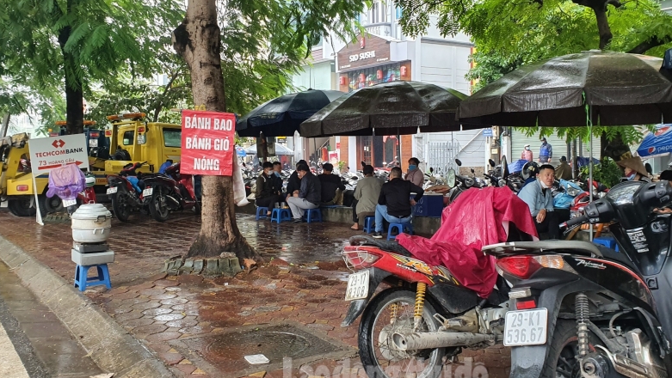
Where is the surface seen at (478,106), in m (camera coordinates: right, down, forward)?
(1.65, -0.95, 6.68)

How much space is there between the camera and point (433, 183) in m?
13.1

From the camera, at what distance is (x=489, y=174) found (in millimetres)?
13005

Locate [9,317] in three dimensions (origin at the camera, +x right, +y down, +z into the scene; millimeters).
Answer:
(-3218, 1264, 5952)

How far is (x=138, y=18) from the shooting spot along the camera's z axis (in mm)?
13121

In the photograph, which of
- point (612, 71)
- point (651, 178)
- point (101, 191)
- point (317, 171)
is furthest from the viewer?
point (317, 171)

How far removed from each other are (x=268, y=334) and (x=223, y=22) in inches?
419

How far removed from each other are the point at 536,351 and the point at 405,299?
3.13 ft

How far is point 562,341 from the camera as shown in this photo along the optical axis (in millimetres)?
2962

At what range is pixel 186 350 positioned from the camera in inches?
181

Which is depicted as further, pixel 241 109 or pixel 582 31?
pixel 241 109

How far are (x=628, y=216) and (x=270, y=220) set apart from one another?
10086mm

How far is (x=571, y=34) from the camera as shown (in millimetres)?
9893

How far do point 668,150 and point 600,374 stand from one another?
1232 cm

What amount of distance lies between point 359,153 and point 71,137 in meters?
22.9

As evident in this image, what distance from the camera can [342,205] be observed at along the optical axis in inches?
505

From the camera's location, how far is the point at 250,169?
2480 cm

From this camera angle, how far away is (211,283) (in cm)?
687

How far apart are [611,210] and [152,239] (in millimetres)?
8759

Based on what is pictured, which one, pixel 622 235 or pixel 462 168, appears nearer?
pixel 622 235

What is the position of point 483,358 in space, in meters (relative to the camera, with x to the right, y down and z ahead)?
(1.09, 1.26, 4.34)

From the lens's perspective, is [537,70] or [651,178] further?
[651,178]

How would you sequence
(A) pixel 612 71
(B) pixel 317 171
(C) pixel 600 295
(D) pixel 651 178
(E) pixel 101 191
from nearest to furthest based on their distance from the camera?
(C) pixel 600 295 → (A) pixel 612 71 → (D) pixel 651 178 → (E) pixel 101 191 → (B) pixel 317 171
